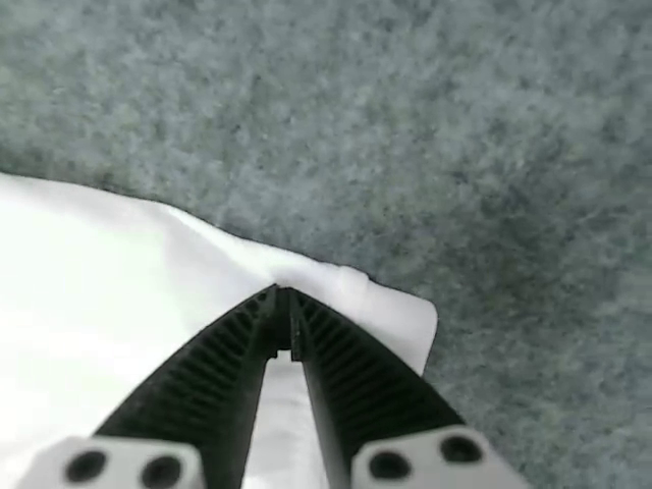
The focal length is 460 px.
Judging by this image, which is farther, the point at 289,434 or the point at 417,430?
the point at 289,434

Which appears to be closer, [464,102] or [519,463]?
[464,102]

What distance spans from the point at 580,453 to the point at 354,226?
0.10 meters

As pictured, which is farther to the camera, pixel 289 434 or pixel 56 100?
pixel 289 434

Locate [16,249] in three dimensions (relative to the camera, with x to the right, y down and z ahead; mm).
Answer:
(-76, 3, 116)

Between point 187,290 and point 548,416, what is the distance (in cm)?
10.8

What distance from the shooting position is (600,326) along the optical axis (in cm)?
11.7

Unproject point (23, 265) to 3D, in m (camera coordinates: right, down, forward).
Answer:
(-0.076, 0.007, 0.119)

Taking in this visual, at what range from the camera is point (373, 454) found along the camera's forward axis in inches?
2.97

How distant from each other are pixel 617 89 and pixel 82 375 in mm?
152

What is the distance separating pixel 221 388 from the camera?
0.09 meters

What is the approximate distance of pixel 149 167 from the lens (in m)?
0.10

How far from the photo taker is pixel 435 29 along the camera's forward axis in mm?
88

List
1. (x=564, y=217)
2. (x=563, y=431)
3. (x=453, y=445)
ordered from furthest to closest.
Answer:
(x=563, y=431)
(x=564, y=217)
(x=453, y=445)

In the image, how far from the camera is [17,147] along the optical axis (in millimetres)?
104

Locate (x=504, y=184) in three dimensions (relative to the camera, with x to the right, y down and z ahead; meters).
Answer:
(0.040, -0.012, 0.102)

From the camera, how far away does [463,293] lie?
116 millimetres

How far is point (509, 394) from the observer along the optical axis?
0.13 m

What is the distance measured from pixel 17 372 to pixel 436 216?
128 mm

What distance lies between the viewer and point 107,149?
103 millimetres

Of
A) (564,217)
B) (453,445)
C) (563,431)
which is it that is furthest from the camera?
(563,431)

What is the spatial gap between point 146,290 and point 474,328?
0.09 metres

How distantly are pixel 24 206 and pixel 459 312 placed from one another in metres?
0.11
